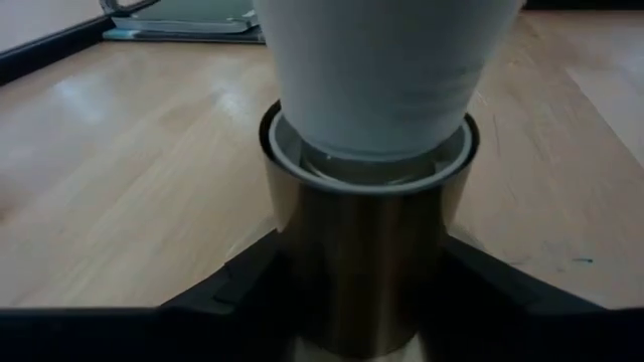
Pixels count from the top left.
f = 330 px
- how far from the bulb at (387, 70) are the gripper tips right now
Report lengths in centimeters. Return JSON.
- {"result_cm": 7.1}
